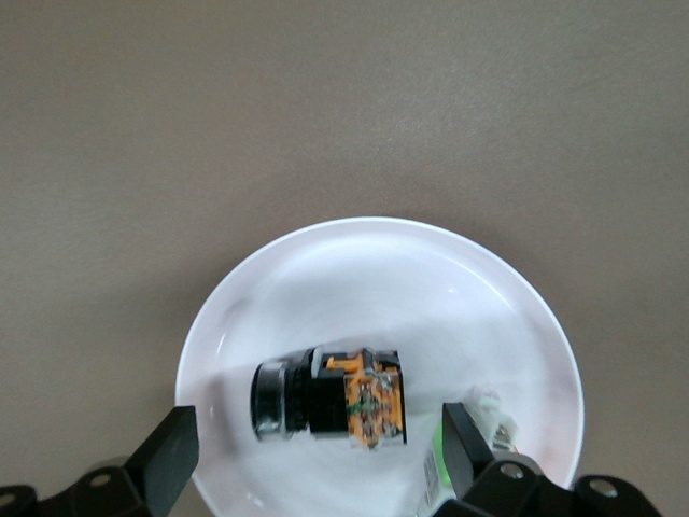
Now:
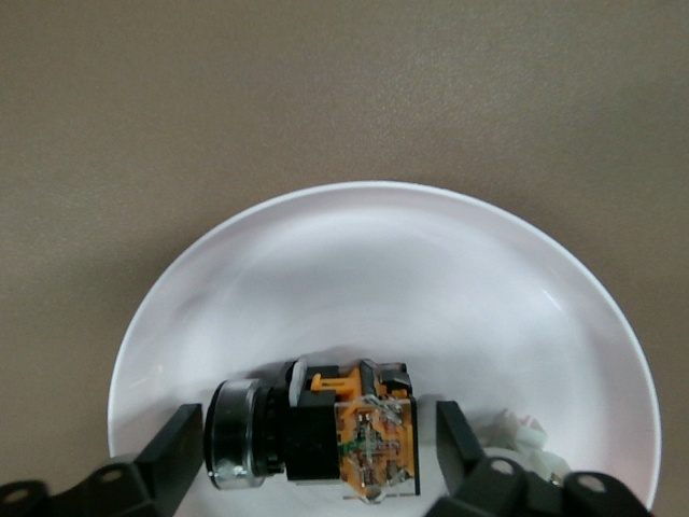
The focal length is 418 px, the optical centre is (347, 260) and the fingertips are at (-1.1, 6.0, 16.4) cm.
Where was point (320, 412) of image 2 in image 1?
[334, 383]
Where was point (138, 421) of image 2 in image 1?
[197, 392]
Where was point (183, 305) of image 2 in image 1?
[231, 307]
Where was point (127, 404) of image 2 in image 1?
[190, 378]
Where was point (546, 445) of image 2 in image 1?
[500, 408]
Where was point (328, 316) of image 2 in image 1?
[339, 314]
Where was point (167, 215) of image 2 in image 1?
[217, 240]
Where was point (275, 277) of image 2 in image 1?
[298, 286]
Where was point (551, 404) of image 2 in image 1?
[506, 380]
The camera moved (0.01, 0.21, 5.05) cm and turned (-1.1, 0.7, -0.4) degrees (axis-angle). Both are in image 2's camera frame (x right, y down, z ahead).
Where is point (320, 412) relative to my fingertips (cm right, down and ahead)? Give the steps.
Match in image 1: (334, 383)
Lens distortion: small
With the camera's turn undone = (334, 383) rotated by (1.1, -0.7, 0.4) degrees = (328, 374)
Parallax in y = 374 - 412 = -38 px
Pixels from centre = 374 - 260 = 114 px
Depth = (focal length × move down - pixels from centre × move ahead) / parallax = (418 × 0.21 - 114 × 5.05) / (-38) = (87.78 - 575.7) / (-38) = -487.92 / (-38) = 12.8 cm
Right of the camera = (x - centre x) × depth / focal length = (320 - 347) × 12.8 / 418 = -0.8 cm
Down from the camera = (y - centre y) × depth / focal length = (412 - 260) × 12.8 / 418 = 4.7 cm
Offset = (right, down, depth) - fingertips = (-0.8, 4.7, 12.8) - (-1.1, 6.0, 16.4) = (0.3, -1.3, -3.6) cm
Between the fingers? maybe
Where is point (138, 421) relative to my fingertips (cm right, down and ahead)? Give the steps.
Match in image 1: (197, 392)
Lens distortion: small
With the camera's turn undone = (197, 392) rotated by (1.1, -0.7, 0.4) degrees = (191, 383)
Parallax in x = 191 - 138 = 53 px
Pixels from centre = 191 - 347 = -156 px
Depth = (focal length × move right - pixels from centre × move ahead) / parallax = (418 × 0.01 - (-156) × 5.05) / 53 = (4.18 - (-787.8)) / 53 = 791.98 / 53 = 14.9 cm
Right of the camera = (x - centre x) × depth / focal length = (138 - 347) × 14.9 / 418 = -7.5 cm
Down from the camera = (y - centre y) × depth / focal length = (421 - 260) × 14.9 / 418 = 5.7 cm
Offset = (right, down, depth) - fingertips = (-7.5, 5.7, 14.9) - (-1.1, 6.0, 16.4) = (-6.4, -0.3, -1.5) cm
Between the fingers? no
